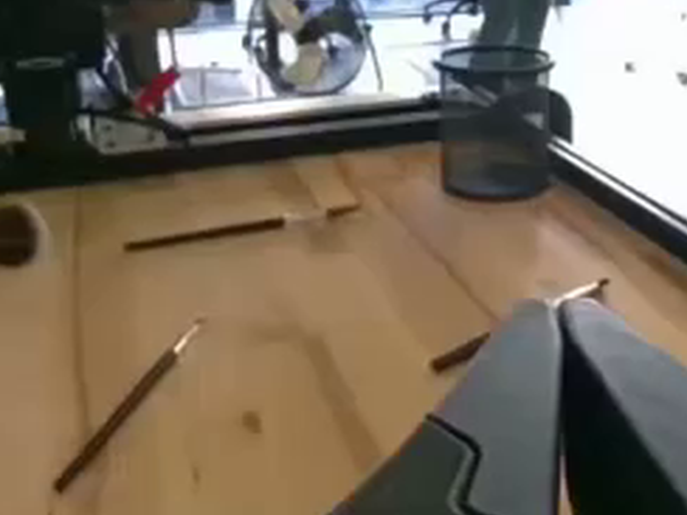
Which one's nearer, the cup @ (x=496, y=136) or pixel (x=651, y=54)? the cup @ (x=496, y=136)
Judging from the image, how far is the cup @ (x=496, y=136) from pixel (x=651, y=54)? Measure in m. 3.886 m
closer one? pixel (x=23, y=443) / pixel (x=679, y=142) pixel (x=23, y=443)
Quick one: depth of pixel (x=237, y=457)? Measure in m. 0.412 m
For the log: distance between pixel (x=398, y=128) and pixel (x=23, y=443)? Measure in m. 0.457 m
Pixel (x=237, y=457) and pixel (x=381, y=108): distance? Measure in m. 0.500 m
